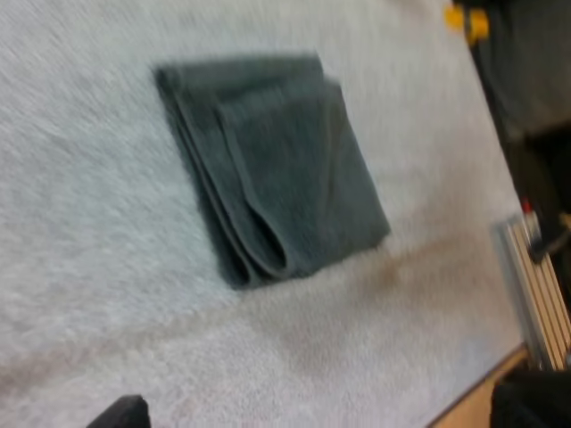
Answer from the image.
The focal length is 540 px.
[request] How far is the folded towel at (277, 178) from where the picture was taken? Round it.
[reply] 34 centimetres, roughly.
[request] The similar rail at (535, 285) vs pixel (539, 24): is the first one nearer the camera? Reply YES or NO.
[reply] YES
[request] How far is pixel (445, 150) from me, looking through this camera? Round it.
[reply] Roughly 50 centimetres.
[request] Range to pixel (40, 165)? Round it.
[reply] About 24 centimetres.
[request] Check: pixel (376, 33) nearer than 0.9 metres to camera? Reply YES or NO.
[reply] YES
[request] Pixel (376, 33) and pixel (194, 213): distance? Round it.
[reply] It's about 26 centimetres.
